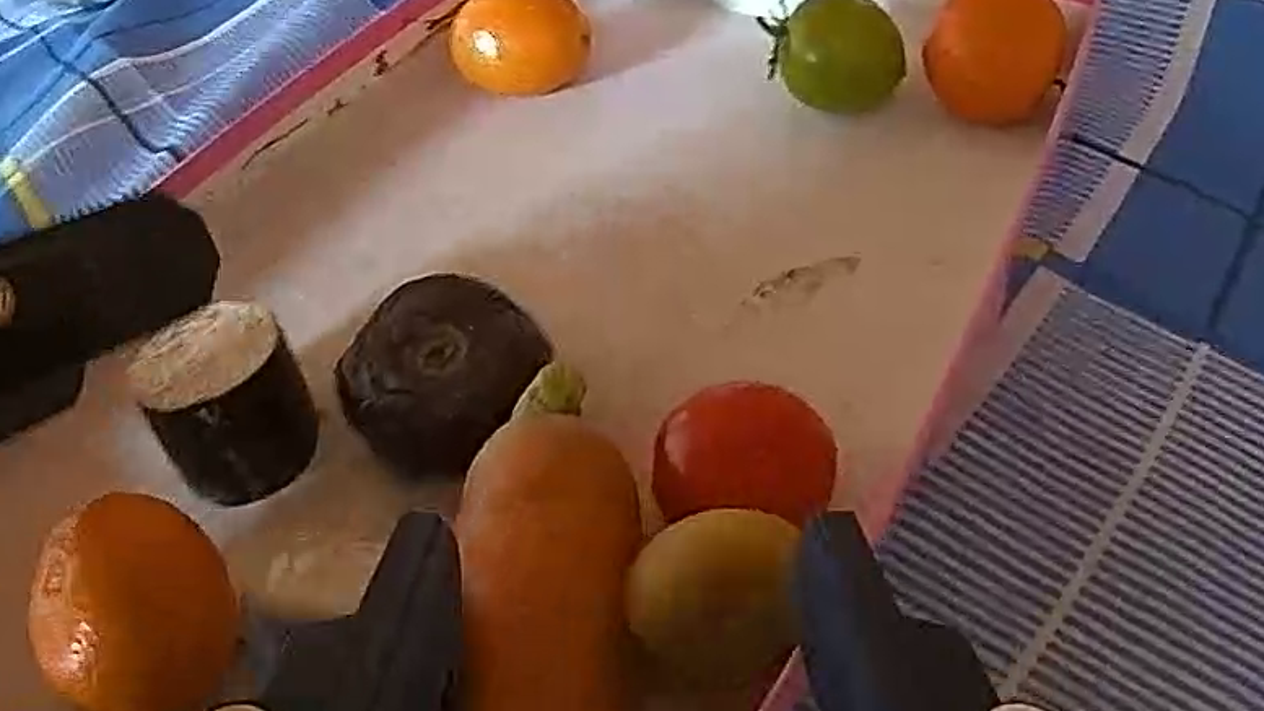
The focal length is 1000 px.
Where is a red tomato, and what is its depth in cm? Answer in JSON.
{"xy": [745, 454], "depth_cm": 15.6}
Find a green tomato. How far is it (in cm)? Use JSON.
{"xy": [843, 51], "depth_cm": 24.2}
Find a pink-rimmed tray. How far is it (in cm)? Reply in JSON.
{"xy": [962, 337], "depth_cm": 15.6}
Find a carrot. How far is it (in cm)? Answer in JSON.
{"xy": [542, 682], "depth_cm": 12.9}
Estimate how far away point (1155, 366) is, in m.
0.187
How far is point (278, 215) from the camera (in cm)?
25.5
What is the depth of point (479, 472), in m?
0.154
